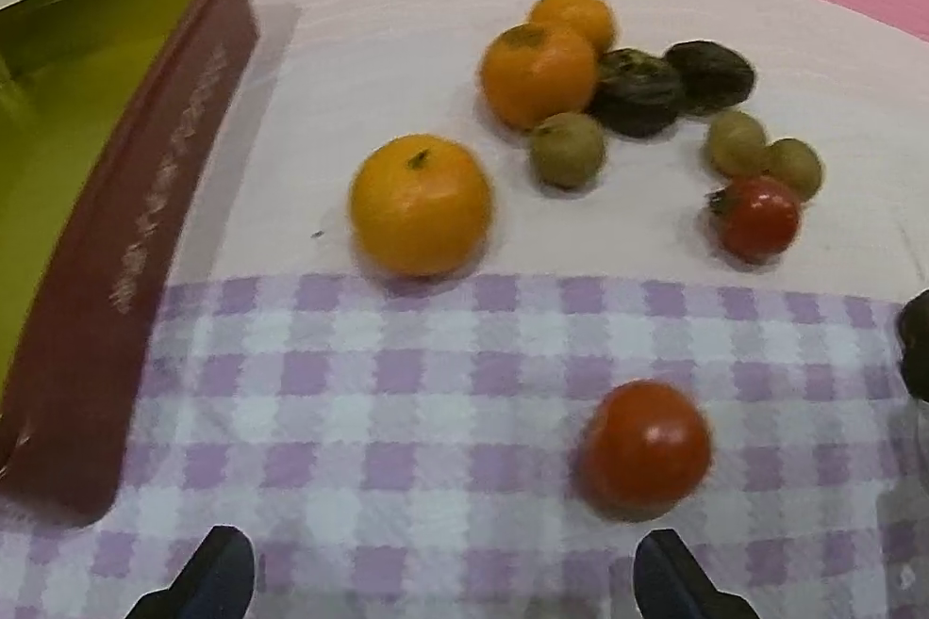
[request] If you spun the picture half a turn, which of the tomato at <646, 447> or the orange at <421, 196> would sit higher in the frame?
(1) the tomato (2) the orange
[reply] (1)
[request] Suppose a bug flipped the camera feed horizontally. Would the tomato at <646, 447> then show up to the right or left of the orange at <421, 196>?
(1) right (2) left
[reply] (2)
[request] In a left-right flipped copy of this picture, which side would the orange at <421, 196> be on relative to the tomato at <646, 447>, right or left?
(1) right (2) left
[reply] (1)
